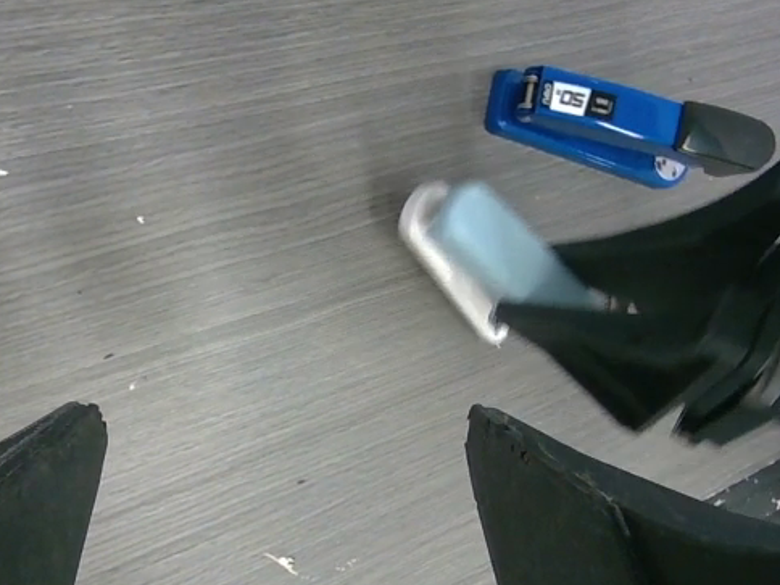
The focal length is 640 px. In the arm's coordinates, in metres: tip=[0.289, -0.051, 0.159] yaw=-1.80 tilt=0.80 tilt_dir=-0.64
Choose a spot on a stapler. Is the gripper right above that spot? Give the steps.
Stapler: at (609, 118)
Spot straight below the gripper: (160, 333)
Error right in the picture ≈ 0.213 m
Error up in the picture ≈ 0.099 m
Picture right, in the arm's axes = (cos(yaw), sin(yaw)) = (cos(-1.80), sin(-1.80)) = (-0.227, -0.974)
Picture up, in the arm's axes = (-sin(yaw), cos(yaw)) = (0.974, -0.227)
Move = error right · picture right + error up · picture up = 0.213 · (-0.227, -0.974) + 0.099 · (0.974, -0.227) = (0.048, -0.230) m
Goal = tip + move = (0.289, -0.051) + (0.048, -0.230) = (0.337, -0.281) m
Distance to move = √(0.048² + (-0.230)²) = 0.235 m
Lined up (within 0.02 m)? 0.235 ≥ 0.02, so no
